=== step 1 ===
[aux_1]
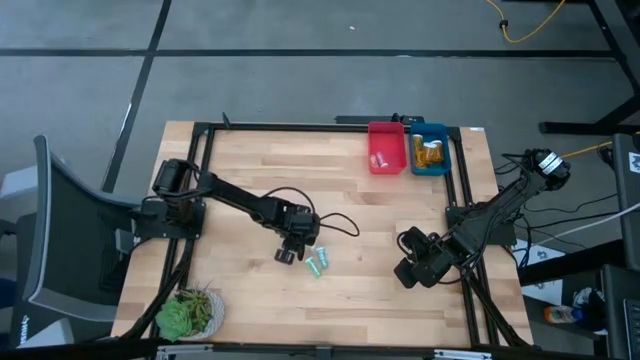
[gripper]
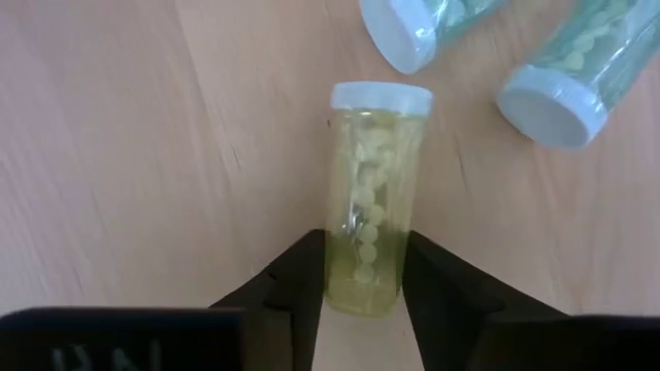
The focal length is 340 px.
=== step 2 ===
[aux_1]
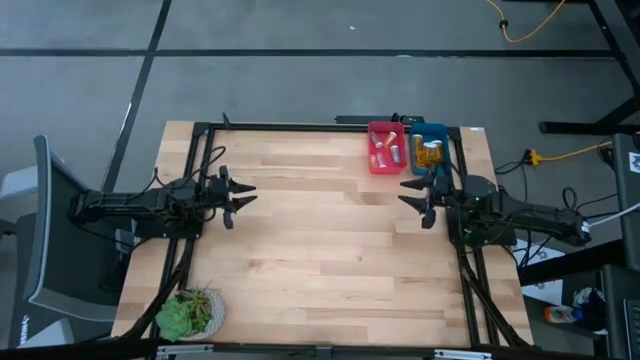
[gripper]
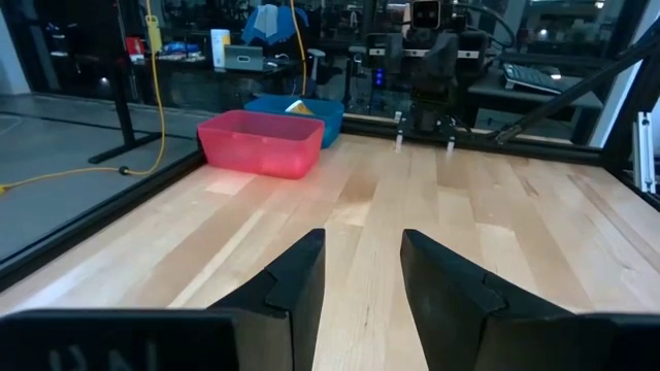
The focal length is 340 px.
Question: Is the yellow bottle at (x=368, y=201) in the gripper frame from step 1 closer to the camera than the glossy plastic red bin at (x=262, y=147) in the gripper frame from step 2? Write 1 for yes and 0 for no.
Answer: 1

